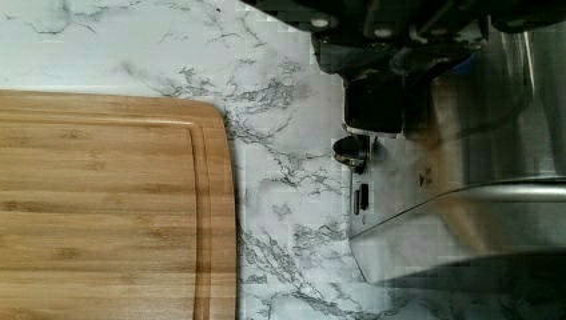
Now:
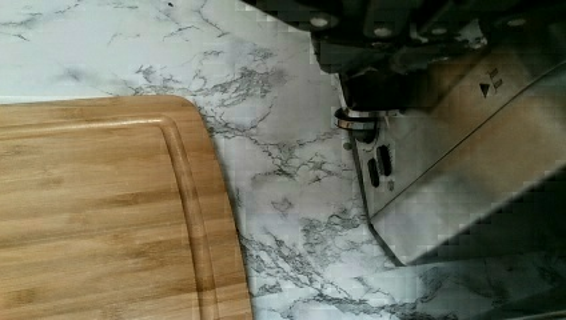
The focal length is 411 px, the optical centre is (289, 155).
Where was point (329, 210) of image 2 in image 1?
[321, 220]
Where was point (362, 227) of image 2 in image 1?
[346, 241]
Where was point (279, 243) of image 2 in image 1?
[273, 242]
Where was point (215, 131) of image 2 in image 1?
[237, 135]
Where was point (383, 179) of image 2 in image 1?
[361, 211]
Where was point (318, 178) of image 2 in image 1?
[318, 190]
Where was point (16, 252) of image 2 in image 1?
[64, 217]
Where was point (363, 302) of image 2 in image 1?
[334, 304]
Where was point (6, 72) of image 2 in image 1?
[73, 60]
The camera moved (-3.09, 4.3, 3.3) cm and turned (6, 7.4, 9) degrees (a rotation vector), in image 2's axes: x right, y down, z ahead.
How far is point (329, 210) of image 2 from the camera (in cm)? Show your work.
In image 1: (321, 220)
Lens distortion: small
Corrected for the turn = (321, 220) rotated by (-6, -7.4, -9) degrees = (282, 263)
Shift in y = 263 - 210 = 53 px
Pixels from centre = 263 - 155 = 108 px
Depth = (focal length * move down - pixels from centre * move ahead) / shift = (411 * 4.3 - 108 * 3.3) / 53 = (1767.3 - 356.4) / 53 = 1410.9 / 53 = 26.6 cm
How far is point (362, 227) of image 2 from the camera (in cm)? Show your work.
In image 1: (346, 241)
Lens distortion: small
Corrected for the turn = (346, 241) rotated by (-6, -7.4, -9) degrees = (310, 280)
Shift in y = 280 - 227 = 53 px
Pixels from centre = 280 - 155 = 125 px
Depth = (focal length * move down - pixels from centre * move ahead) / shift = (411 * 4.3 - 125 * 3.3) / 53 = (1767.3 - 412.5) / 53 = 1354.8 / 53 = 25.6 cm
